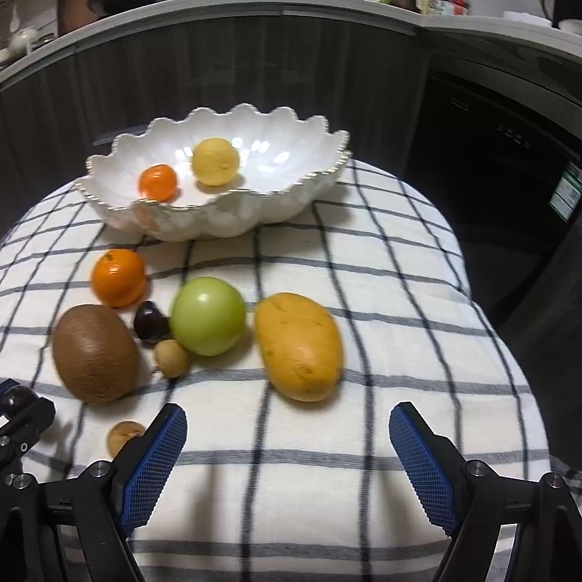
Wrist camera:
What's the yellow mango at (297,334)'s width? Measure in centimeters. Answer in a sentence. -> The estimated width of the yellow mango at (297,334) is 4.5 centimeters.
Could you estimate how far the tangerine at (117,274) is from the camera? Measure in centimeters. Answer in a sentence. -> Along the camera's viewing axis, the tangerine at (117,274) is 19.4 centimeters out.
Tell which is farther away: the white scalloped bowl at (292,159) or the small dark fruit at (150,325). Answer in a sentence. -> Comparing the small dark fruit at (150,325) and the white scalloped bowl at (292,159), the more distant object is the white scalloped bowl.
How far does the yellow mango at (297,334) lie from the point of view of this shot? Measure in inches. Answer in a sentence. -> The yellow mango at (297,334) appears at a camera distance of 6.5 inches.
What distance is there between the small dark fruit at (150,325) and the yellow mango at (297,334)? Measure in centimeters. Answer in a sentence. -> As the crow flies, the small dark fruit at (150,325) to the yellow mango at (297,334) is 9.7 centimeters.
